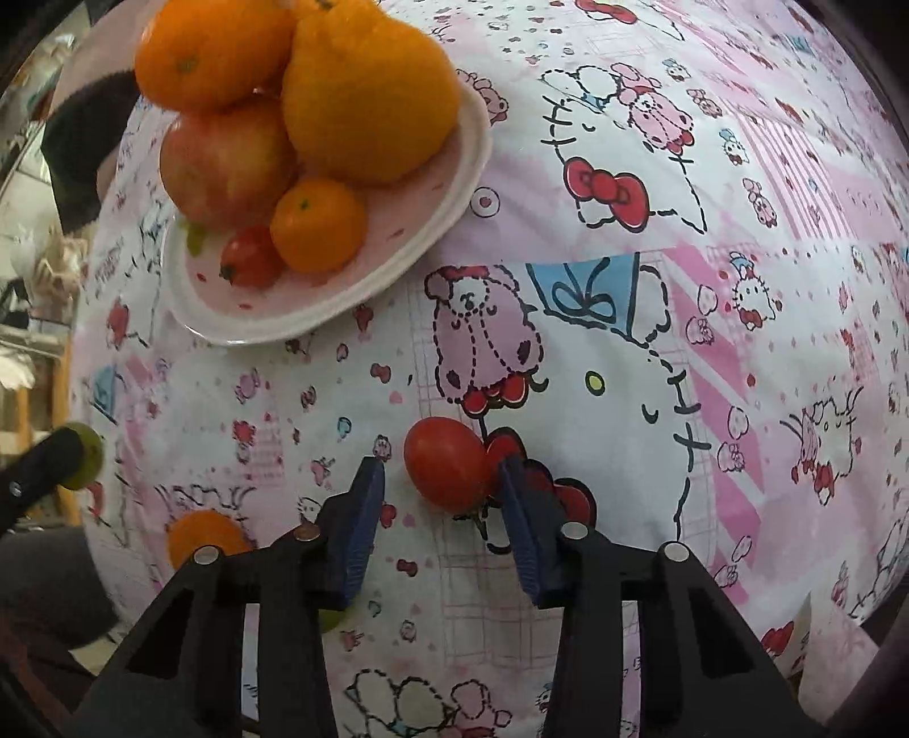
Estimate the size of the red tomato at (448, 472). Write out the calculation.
True size ~ 3.6 cm
Opposite edges: (433, 417), (461, 514)
Apparent size = sqrt((461 - 433)**2 + (514 - 417)**2) = 101 px
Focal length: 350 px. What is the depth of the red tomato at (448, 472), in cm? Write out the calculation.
Distance = focal length * true size / apparent size = 350 * 3.6 / 101 = 12.5 cm
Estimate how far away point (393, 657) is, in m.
0.119
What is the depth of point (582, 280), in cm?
13.5
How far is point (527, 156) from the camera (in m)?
0.144
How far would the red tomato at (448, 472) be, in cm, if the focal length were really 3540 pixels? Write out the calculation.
Distance = focal length * true size / apparent size = 3540 * 3.6 / 101 = 126.2 cm
